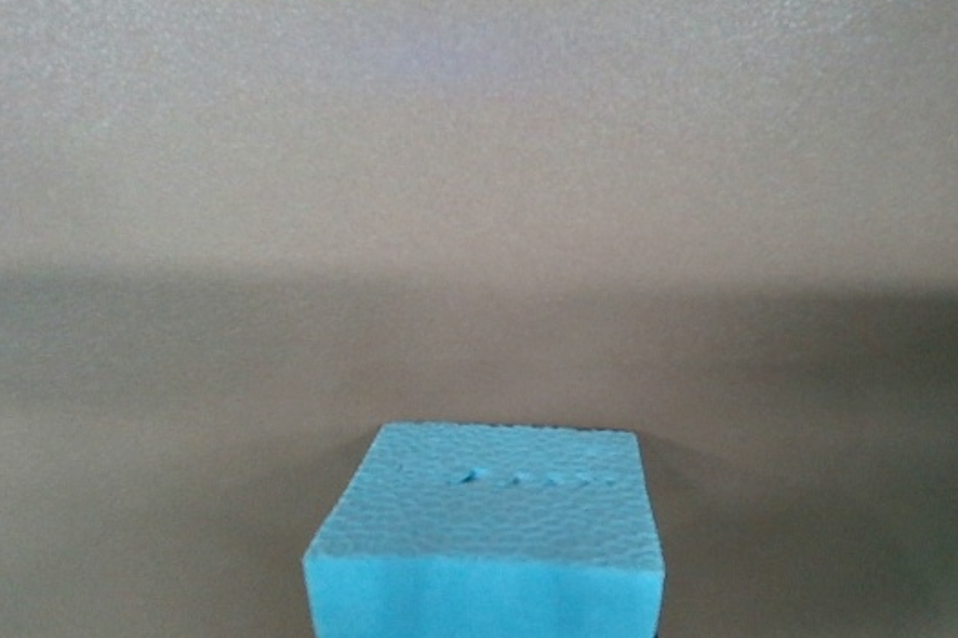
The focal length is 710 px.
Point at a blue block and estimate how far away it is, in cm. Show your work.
Location: (486, 571)
Endpoints: (313, 619), (657, 619)
Size in pixels = 657 − 313 = 344 px
True size ≈ 5.8 cm
Depth = focal length × true size / size in pixels = 710 × 5.8 / 344 = 12.0 cm
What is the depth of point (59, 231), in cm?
14.8
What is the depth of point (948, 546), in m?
0.182
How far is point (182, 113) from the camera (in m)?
0.142
